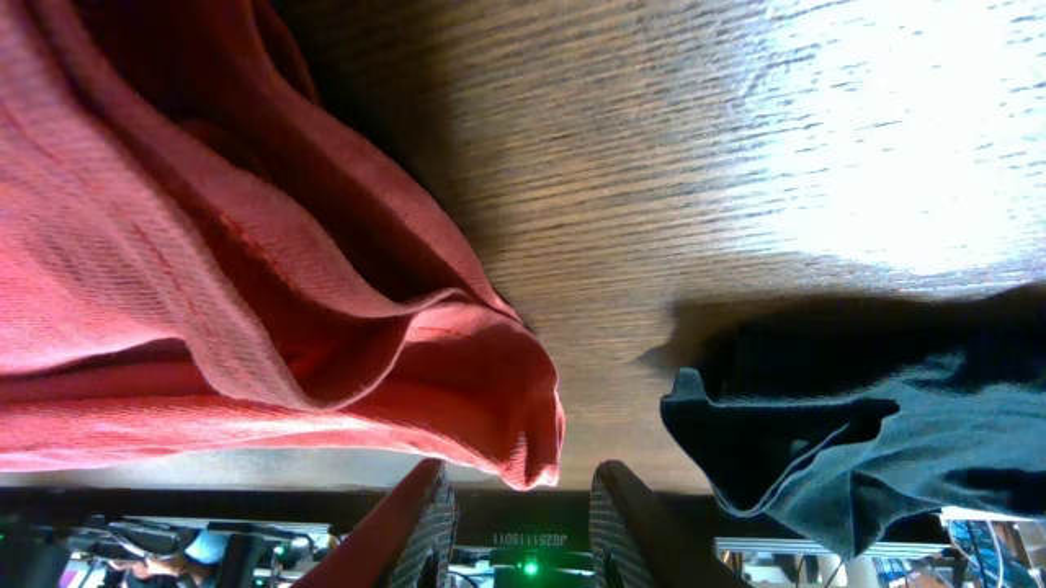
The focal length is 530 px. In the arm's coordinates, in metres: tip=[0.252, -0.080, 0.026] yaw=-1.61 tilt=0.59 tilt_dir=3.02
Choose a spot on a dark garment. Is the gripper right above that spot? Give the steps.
Dark garment: pixel (852, 423)
Spot straight below the gripper: (527, 328)
Offset right in the picture ≈ 0.085 m
Offset up in the picture ≈ -0.036 m
Picture right, in the arm's axes = (cos(yaw), sin(yaw)) = (cos(-1.61), sin(-1.61)) = (-0.039, -0.999)
Picture up, in the arm's axes = (-sin(yaw), cos(yaw)) = (0.999, -0.039)
Move = offset right × picture right + offset up × picture up = 0.085 × (-0.039, -0.999) + (-0.036) × (0.999, -0.039) = (-0.039, -0.084) m
New position = tip + move = (0.252, -0.080) + (-0.039, -0.084) = (0.213, -0.164) m
Distance to move = √((-0.039)² + (-0.084)²) = 0.093 m
Lined up (within 0.02 m)? 0.093 ≥ 0.02, so no
